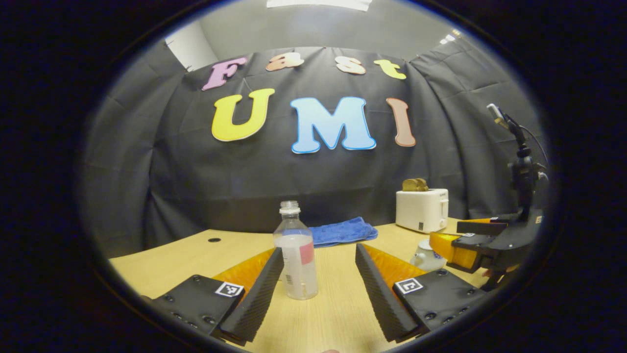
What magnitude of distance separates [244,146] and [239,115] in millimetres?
207

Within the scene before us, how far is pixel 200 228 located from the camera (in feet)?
2.137

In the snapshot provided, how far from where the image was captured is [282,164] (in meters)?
0.658

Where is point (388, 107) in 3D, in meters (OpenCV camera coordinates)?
(0.400, -0.440, 0.701)

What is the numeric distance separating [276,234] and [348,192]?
0.484m

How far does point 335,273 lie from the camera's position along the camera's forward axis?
30.6cm

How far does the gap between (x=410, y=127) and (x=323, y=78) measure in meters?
0.572

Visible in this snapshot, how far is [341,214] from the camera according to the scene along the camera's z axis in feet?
2.144

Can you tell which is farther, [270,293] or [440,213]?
[440,213]

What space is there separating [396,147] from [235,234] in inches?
36.04

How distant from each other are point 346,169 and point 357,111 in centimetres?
33.5

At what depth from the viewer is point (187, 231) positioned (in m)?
0.637

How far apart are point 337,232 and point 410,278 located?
502mm

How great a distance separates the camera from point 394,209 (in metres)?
0.662

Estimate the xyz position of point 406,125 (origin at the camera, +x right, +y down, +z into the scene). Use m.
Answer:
(0.502, -0.329, 0.699)

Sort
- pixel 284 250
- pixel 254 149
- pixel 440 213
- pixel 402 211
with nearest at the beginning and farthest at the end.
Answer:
pixel 284 250
pixel 440 213
pixel 402 211
pixel 254 149

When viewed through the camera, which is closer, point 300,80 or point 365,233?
point 365,233

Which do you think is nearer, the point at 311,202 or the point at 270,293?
the point at 270,293

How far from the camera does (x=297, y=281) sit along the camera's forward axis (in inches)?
7.98

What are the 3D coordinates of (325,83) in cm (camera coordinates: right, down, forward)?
(6.0, -58.5, 70.4)

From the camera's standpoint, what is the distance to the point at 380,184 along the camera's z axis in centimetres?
66.5

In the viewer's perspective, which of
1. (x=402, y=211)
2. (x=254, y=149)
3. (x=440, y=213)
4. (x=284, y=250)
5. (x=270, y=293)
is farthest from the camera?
(x=254, y=149)

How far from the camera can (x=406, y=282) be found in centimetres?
6.0
